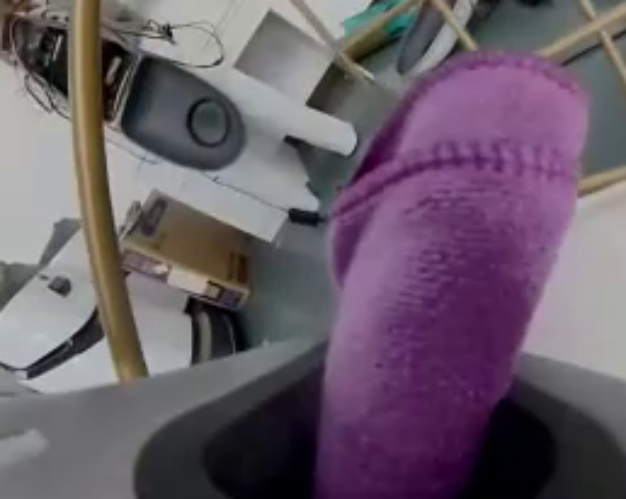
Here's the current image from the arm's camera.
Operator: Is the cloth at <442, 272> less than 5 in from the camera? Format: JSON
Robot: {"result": true}
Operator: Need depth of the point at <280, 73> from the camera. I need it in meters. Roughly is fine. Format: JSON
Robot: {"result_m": 2.04}
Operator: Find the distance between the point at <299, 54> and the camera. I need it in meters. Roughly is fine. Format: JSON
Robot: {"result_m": 2.00}
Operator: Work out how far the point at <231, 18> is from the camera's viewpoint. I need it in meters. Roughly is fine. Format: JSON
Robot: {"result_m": 1.38}
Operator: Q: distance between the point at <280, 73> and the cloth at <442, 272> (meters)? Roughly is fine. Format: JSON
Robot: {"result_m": 2.26}
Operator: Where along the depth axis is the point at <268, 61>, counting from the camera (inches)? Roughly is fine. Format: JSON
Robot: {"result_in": 78}
